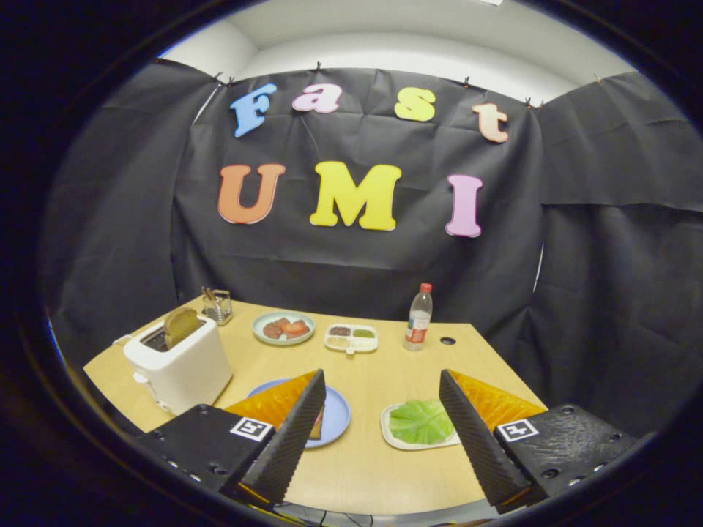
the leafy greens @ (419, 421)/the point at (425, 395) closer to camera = leafy greens @ (419, 421)
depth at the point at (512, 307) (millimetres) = 890
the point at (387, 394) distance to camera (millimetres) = 437
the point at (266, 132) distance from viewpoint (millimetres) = 866
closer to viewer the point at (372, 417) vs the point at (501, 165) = point at (372, 417)
